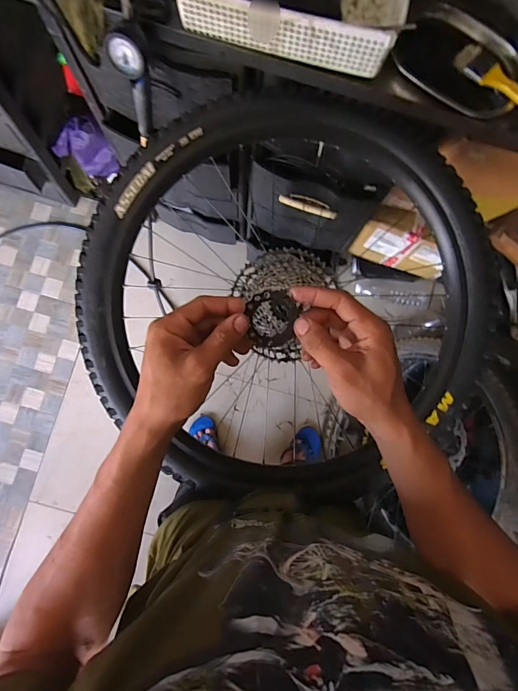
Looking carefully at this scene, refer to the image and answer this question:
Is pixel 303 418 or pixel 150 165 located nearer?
pixel 150 165

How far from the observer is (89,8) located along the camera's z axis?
55.8cm

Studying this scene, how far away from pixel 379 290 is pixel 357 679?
133.4cm

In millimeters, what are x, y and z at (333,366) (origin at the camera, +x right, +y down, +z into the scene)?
(65, 19, 330)

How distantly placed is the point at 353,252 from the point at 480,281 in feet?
2.518

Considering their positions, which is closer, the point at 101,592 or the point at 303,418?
the point at 101,592

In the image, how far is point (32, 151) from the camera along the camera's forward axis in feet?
3.562

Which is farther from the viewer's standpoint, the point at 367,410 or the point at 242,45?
the point at 242,45

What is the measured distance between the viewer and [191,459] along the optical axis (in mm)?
685

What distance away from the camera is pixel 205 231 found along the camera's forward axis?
134.9 centimetres

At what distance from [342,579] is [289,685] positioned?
10.4 centimetres

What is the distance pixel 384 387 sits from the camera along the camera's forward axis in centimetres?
32.6

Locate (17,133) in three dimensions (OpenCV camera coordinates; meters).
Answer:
(-0.648, -0.569, 1.018)

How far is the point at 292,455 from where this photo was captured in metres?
1.353

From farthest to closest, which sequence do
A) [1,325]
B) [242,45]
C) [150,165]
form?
[1,325], [150,165], [242,45]

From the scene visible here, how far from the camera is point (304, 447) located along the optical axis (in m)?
1.349

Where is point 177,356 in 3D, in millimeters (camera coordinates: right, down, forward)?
(-69, 9, 323)

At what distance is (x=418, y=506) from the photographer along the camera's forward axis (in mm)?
359

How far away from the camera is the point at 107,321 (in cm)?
66.8

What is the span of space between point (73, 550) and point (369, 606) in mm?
242

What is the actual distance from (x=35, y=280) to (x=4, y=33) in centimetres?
73.2

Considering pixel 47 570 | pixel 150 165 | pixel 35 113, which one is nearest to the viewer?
pixel 47 570

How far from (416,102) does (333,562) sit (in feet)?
2.205
